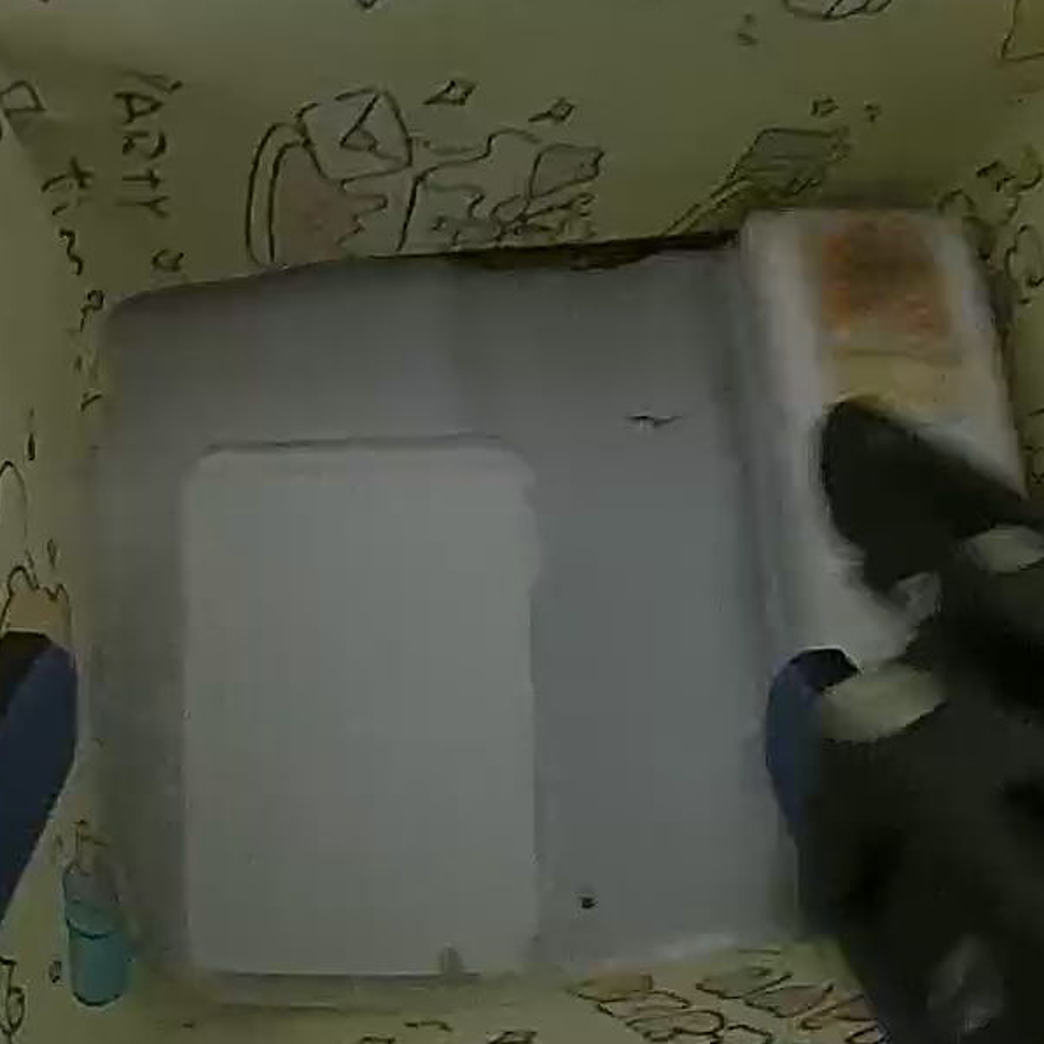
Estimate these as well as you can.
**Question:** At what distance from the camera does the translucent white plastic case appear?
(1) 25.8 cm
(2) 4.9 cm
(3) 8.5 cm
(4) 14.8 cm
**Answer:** 4

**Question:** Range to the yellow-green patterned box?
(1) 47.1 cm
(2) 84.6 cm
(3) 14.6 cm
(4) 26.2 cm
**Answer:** 3

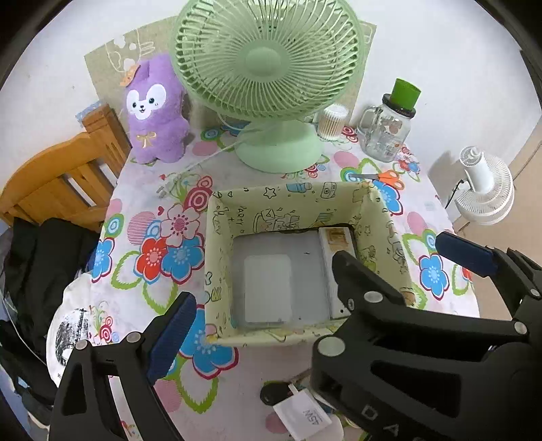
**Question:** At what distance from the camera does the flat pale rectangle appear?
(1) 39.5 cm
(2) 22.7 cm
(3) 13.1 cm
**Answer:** 2

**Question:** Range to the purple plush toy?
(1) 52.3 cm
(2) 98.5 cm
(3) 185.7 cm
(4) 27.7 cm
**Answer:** 4

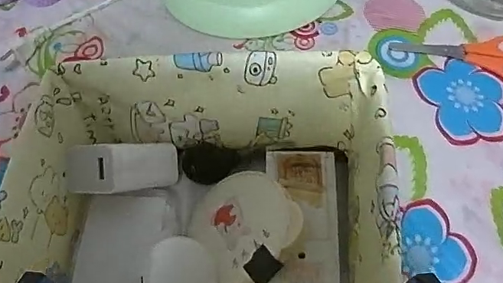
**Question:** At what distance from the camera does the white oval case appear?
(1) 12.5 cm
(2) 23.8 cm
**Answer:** 2

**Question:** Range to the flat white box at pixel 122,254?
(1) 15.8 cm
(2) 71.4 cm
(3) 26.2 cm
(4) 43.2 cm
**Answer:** 3

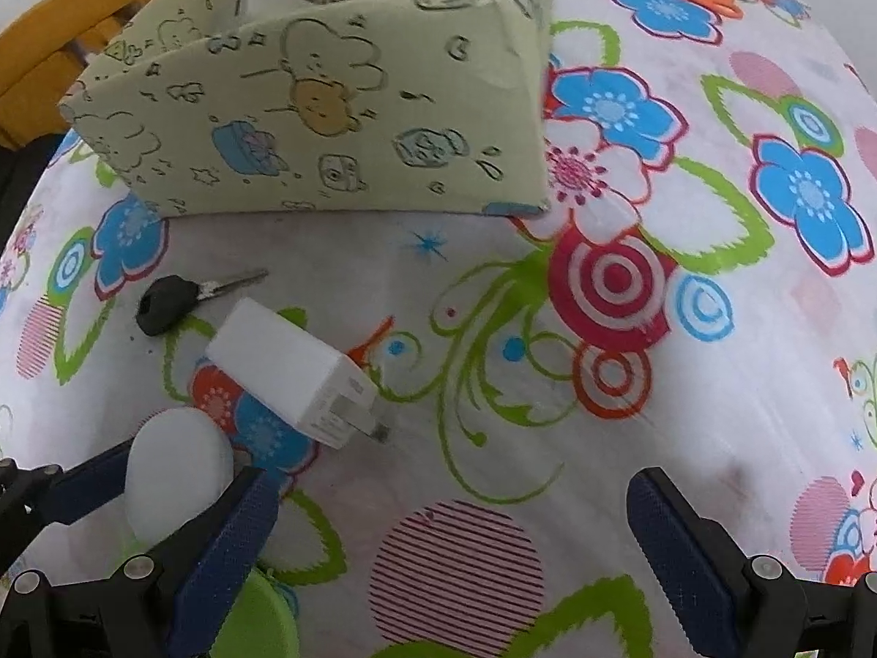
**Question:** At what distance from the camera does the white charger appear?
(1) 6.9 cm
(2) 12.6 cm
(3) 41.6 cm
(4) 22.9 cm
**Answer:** 2

